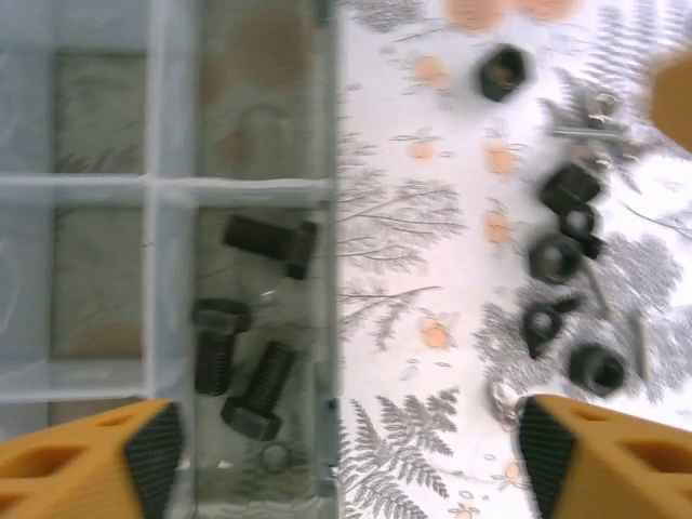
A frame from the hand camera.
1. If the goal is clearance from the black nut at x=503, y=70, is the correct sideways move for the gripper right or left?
left
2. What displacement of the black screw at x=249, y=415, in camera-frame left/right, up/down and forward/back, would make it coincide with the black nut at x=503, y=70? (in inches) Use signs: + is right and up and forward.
[4.7, 6.3, 1.3]
